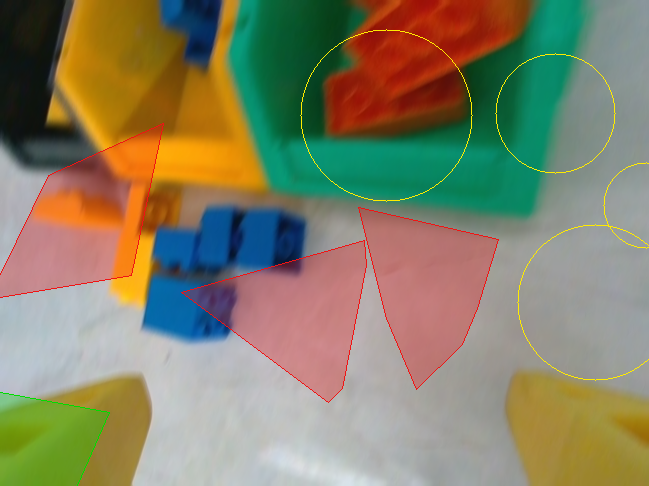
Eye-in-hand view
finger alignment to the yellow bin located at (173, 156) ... Left by 8 centimeters / up by 2 centimeters
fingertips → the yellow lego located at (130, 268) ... 19 centimeters
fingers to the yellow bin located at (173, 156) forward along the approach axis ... 15 centimeters
